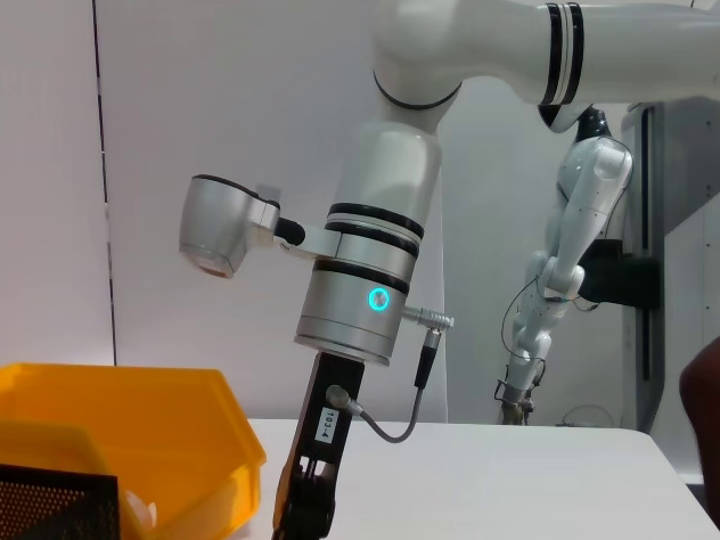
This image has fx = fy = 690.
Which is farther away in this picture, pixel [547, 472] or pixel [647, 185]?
Pixel [647, 185] is further.
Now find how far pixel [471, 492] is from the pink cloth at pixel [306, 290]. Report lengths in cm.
There isn't a pink cloth in this view.
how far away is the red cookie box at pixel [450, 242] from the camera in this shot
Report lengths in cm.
I'd need a view that shows the red cookie box, and this one doesn't.
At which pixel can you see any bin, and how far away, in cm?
[111, 430], 51.9 centimeters
